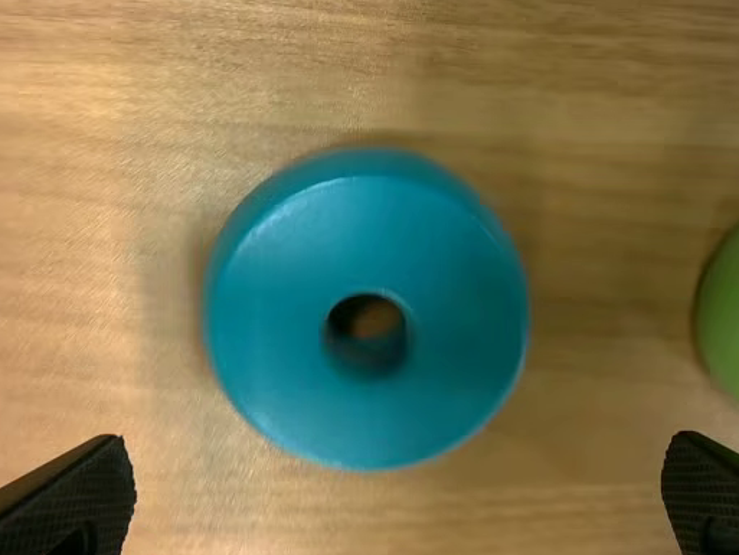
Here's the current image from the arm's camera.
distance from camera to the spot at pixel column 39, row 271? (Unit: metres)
0.118 metres
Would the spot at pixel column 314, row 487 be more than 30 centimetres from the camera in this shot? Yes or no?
No
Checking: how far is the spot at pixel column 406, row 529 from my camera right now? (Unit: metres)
0.138 metres
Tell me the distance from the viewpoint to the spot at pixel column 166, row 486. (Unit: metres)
0.133 metres
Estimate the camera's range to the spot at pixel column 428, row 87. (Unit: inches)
4.3 inches
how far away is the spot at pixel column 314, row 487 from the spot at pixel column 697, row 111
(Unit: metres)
0.117 metres
